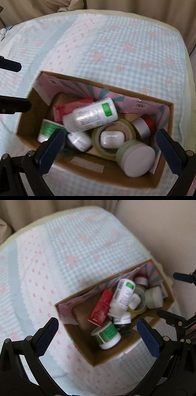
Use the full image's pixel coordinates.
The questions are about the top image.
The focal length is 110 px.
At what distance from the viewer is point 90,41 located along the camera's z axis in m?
0.374

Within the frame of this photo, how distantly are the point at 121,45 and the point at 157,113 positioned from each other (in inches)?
10.39

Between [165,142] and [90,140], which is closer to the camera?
[165,142]

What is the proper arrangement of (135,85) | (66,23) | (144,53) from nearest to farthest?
(135,85) < (144,53) < (66,23)

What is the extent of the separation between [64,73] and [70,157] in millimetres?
251

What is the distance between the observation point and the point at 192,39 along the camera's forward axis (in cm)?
39.3

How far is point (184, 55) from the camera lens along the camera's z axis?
0.301 m

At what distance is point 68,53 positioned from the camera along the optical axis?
14.33 inches

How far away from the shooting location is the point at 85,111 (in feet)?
0.630

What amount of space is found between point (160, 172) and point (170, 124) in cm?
8.5

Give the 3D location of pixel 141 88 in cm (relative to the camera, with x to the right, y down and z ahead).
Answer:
(11.8, -2.6, 27.9)

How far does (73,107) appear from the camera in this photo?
0.792 ft

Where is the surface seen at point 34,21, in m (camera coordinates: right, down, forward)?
(-0.496, -0.564, 0.555)

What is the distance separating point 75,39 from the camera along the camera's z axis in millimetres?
392

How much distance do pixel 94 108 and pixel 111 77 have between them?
14.3 centimetres

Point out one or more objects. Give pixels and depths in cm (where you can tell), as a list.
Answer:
- green-labelled jar [47,130]: 20.2 cm
- pale blue checked blanket [127,49]: 33.5 cm
- smaller white bottle [79,140]: 20.2 cm
- green label [107,110]: 18.8 cm
- white earbud case [112,139]: 21.9 cm
- red carton [72,108]

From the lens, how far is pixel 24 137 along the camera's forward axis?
0.615ft

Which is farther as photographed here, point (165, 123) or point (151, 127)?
point (151, 127)
